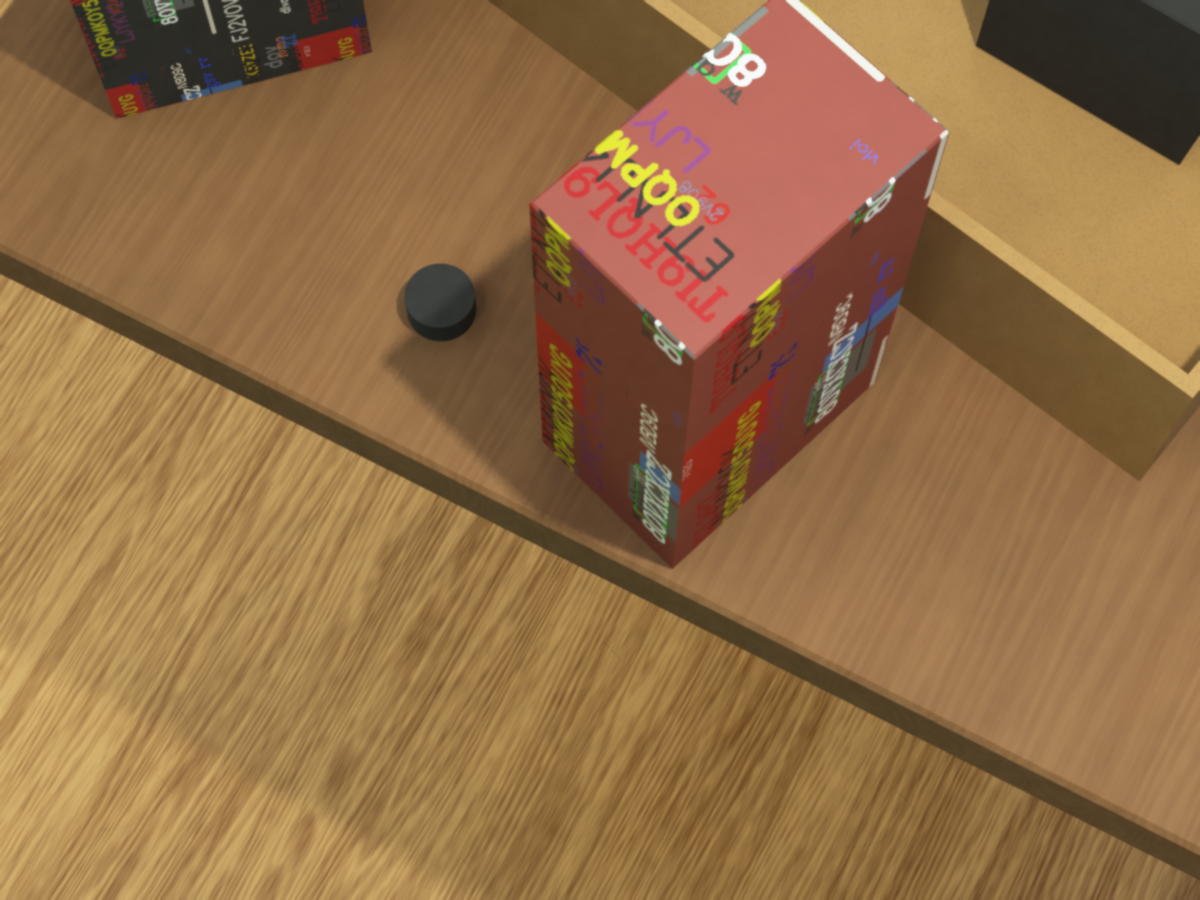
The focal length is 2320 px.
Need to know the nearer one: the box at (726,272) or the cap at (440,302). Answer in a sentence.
Between the box at (726,272) and the cap at (440,302), the one that comes first in depth is the box.
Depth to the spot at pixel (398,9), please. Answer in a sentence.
The spot at pixel (398,9) has a depth from the camera of 0.850 metres.
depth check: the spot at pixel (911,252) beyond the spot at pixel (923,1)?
no
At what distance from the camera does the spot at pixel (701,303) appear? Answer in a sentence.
The distance from the camera to the spot at pixel (701,303) is 0.612 metres.
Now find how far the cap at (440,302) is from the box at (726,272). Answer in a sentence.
Between the box at (726,272) and the cap at (440,302), the distance is 0.200 metres.
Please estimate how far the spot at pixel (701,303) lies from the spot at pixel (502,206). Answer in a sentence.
Going straight from the spot at pixel (701,303) to the spot at pixel (502,206) covers 0.223 metres.
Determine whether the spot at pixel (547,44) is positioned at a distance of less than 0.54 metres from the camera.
no
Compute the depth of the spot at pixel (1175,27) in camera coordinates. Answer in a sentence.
The estimated depth of the spot at pixel (1175,27) from the camera is 0.760 metres.
